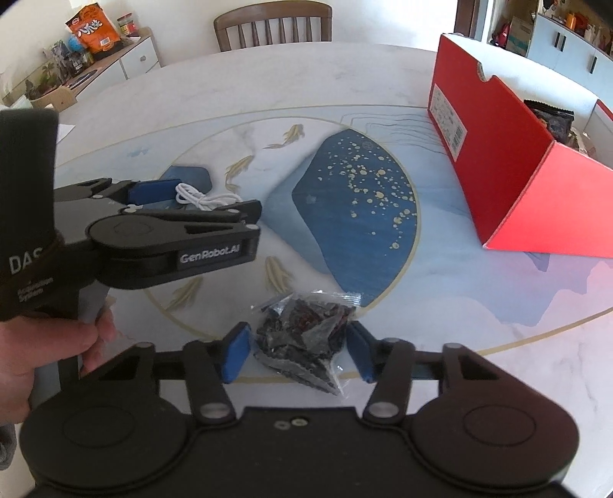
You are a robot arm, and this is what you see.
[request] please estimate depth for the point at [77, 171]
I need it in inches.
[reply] Roughly 11.8 inches.
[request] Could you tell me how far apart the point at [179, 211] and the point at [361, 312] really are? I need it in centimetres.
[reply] Roughly 12.5 centimetres.
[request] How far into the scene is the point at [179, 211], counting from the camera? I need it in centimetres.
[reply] Roughly 14.4 centimetres.
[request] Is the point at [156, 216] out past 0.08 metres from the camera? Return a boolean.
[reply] True
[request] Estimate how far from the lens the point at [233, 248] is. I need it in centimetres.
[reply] Roughly 14.3 centimetres.
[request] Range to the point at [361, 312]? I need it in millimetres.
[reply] Roughly 176 millimetres.
